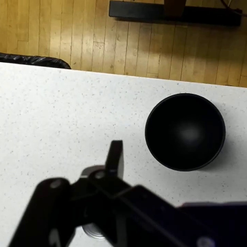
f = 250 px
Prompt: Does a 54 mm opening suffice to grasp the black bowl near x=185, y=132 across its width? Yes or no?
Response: no

